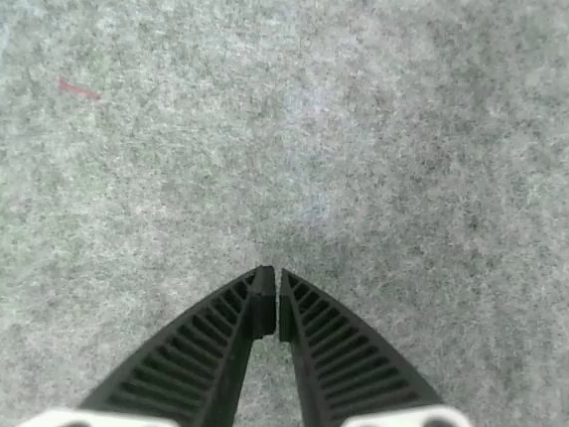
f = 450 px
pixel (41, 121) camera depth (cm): 16.2
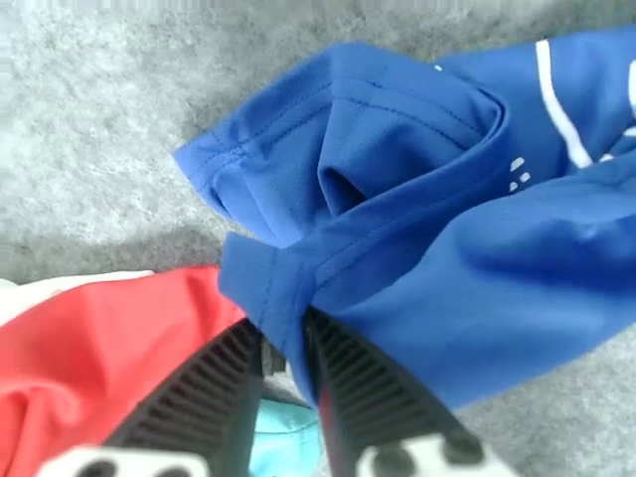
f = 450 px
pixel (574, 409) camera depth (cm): 22.2
